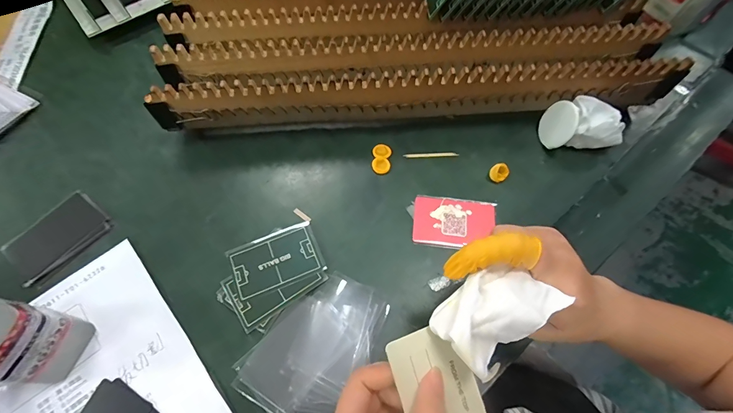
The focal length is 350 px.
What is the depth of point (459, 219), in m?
0.371
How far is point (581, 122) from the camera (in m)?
0.378
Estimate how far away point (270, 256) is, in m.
0.348
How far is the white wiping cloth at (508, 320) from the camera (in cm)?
22.0
